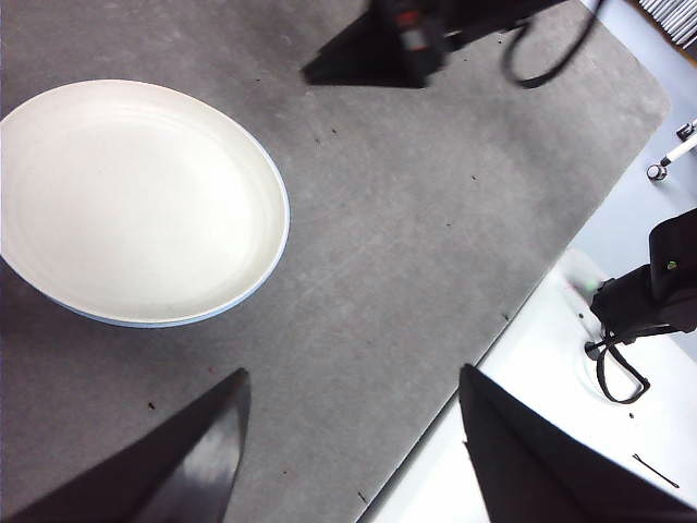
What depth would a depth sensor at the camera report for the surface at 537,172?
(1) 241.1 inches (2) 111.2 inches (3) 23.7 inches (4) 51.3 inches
(3)
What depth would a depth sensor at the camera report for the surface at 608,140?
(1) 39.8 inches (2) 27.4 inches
(2)
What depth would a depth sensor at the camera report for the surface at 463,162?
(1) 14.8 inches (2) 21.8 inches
(2)
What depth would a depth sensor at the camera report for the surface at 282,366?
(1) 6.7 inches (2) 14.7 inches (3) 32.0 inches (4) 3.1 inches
(2)
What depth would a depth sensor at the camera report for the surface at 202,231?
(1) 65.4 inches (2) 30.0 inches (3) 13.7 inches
(3)
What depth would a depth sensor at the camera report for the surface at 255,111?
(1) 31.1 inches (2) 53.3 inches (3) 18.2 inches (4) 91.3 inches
(3)
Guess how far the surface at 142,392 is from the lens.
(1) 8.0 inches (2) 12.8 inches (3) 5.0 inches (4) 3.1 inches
(2)
